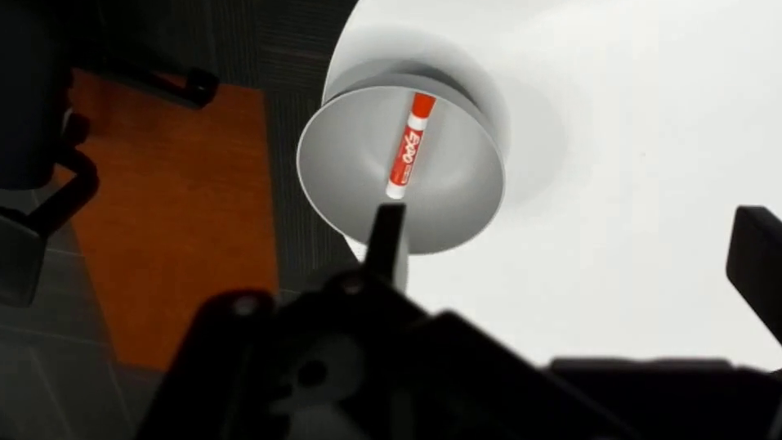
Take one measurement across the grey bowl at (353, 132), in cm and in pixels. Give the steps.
Actual size ≈ 17.0 cm
Edge pixels: (300, 138), (503, 185)
Size in pixels = √((503 − 300)² + (185 − 138)²) = 208 px
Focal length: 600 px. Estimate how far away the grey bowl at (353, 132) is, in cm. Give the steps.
Distance = focal length × actual size / size in pixels = 600 × 17.0 / 208 = 49.0 cm
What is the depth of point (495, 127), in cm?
52.4
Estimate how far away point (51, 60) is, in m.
0.905
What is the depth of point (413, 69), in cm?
48.9
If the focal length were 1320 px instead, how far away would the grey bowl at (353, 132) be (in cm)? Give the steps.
Distance = focal length × actual size / size in pixels = 1320 × 17.0 / 208 = 107.9 cm
